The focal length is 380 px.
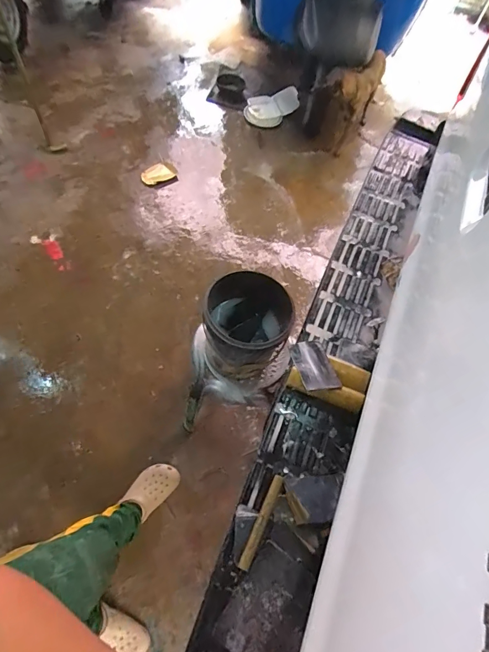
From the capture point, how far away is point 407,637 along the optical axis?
446 mm

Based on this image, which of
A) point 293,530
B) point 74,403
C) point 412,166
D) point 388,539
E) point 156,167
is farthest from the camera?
point 156,167

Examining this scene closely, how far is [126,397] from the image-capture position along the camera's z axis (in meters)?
1.53

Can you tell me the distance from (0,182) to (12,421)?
1.29 m

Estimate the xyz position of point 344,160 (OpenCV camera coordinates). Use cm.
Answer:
(68.1, -112.6, 260.5)

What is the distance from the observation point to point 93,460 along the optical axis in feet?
4.61

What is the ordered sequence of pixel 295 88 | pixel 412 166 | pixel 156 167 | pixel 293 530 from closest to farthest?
pixel 293 530
pixel 412 166
pixel 156 167
pixel 295 88

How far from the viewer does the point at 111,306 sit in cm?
174.4

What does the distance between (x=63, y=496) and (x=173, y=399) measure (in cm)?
50.4

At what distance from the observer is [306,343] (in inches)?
30.42

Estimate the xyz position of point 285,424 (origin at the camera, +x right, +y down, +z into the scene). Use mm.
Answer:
(76, 180, 701)

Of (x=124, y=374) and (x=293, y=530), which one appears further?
(x=124, y=374)

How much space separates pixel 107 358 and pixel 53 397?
249 millimetres

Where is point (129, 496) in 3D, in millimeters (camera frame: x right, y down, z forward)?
(-365, 543, 1216)

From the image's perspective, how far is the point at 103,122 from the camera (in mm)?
2413

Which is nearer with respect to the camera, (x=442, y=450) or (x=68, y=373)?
(x=442, y=450)

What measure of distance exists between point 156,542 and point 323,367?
0.95 m

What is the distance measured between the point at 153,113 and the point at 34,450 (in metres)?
2.09

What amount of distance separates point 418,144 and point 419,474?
3.213 ft

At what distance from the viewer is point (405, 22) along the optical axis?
2226 mm

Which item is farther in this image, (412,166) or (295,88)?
(295,88)

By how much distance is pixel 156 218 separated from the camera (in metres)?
2.07

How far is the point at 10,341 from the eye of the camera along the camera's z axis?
5.075 feet
